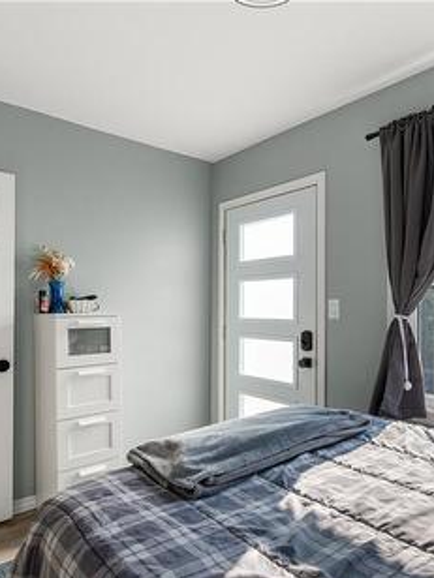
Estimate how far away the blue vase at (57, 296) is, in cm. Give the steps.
Opposite edges: (56, 278), (57, 313)
Real size ≈ 21.4 cm
Apparent size = √((57 - 56)² + (313 - 278)²) = 35 px
Focal length ≈ 430 px
Depth = focal length · real size / apparent size = 430 · 21.4 / 35 = 262.9 cm
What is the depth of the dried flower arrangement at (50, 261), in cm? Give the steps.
Opposite edges: (31, 264), (75, 264)
Real size ≈ 26.8 cm
Apparent size = 75 - 31 = 44 px
Depth = focal length · real size / apparent size = 430 · 26.8 / 44 = 261.9 cm
